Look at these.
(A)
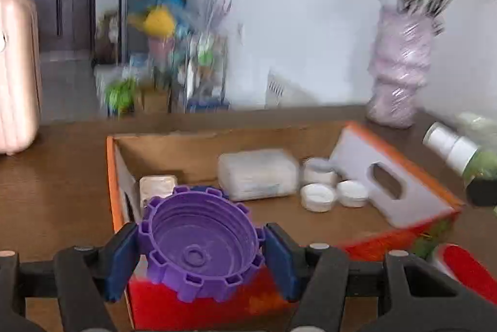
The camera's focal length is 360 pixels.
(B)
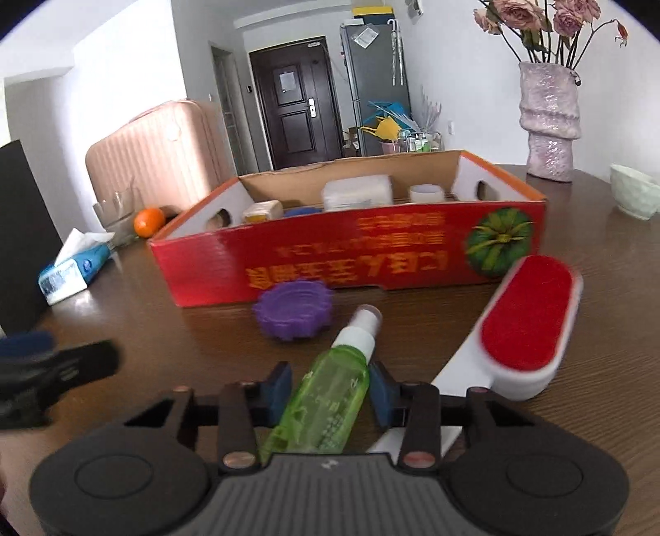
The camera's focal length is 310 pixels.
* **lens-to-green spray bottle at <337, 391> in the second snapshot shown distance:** 11.4 cm.
